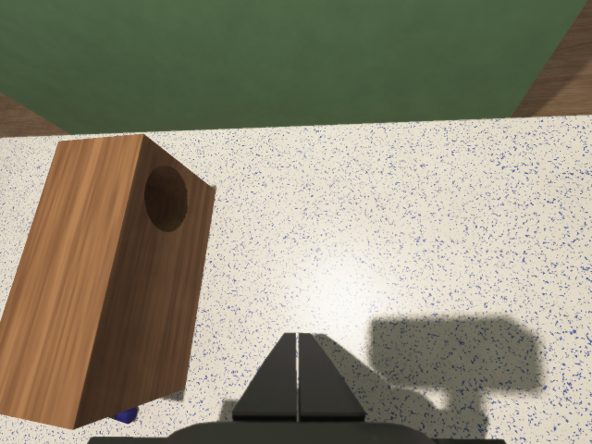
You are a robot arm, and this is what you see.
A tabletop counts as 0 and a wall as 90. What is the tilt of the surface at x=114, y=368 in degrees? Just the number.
90
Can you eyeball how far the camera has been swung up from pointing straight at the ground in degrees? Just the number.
22
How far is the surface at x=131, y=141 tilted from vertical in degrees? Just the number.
90
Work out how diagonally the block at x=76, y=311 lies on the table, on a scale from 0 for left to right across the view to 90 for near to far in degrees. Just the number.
86
